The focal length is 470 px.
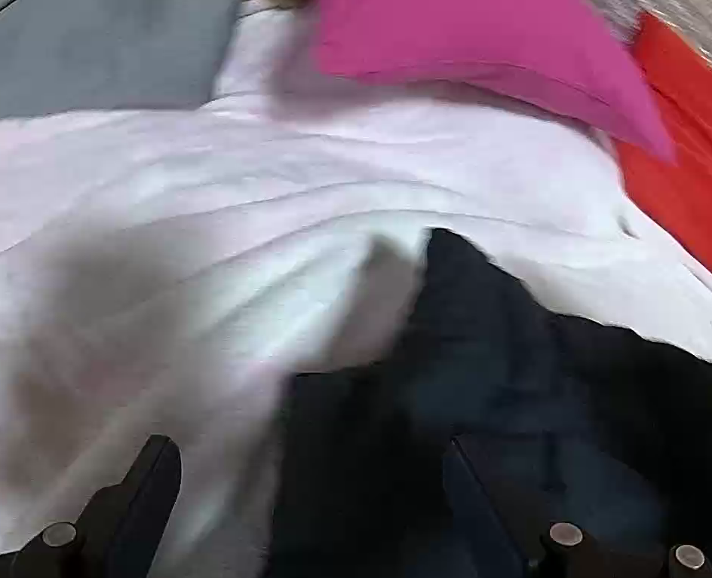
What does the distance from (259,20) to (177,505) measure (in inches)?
15.29

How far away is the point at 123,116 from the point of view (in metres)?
0.282

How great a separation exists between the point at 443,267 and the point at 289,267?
78 mm

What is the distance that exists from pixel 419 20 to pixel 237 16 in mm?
165

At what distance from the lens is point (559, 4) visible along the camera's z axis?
31.1 centimetres

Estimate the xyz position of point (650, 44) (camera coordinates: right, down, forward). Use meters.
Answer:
(0.509, -0.420, 0.588)

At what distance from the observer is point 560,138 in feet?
1.285

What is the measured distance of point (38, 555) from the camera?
55 mm

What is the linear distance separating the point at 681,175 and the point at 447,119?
18.71 inches

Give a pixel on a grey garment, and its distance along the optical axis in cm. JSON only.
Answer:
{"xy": [112, 2], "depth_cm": 26.6}

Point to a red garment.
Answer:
(709, 161)

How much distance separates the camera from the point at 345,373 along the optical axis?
6.90 inches

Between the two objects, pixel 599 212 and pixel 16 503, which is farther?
pixel 599 212

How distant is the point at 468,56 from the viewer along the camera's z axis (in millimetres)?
282

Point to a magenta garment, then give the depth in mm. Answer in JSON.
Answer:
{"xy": [443, 2], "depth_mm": 264}

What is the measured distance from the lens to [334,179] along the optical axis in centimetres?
30.1

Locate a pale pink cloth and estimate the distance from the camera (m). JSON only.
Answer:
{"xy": [8, 258], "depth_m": 0.177}

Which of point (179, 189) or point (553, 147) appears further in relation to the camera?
point (553, 147)

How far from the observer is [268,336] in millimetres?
196

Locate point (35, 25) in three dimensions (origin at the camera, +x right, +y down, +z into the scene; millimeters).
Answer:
(-225, -201, 238)

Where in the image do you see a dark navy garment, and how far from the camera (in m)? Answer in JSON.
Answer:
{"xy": [420, 485], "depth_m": 0.136}
